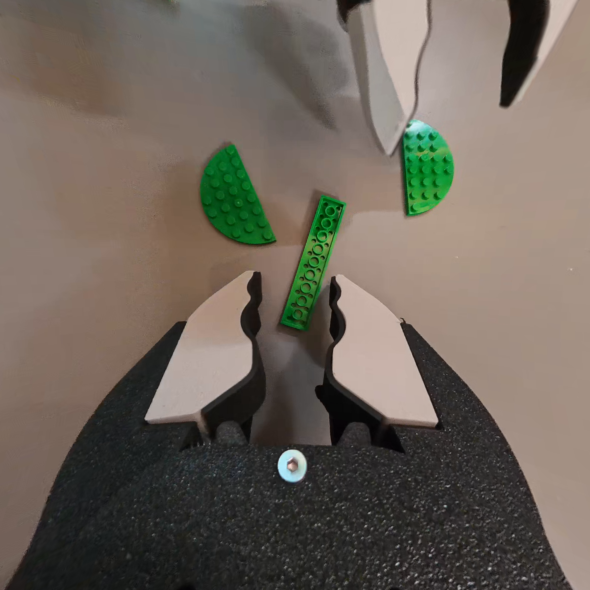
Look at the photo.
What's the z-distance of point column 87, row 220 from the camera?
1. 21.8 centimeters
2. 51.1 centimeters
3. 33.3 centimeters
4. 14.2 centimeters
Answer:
4
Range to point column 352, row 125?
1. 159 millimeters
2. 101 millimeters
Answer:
1
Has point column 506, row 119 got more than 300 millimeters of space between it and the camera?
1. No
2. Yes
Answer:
1
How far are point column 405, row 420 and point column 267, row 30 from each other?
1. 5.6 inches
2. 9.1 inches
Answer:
2
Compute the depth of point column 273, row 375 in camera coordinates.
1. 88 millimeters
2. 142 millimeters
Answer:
2
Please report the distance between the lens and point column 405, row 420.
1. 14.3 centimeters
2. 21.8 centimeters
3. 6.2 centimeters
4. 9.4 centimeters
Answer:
3
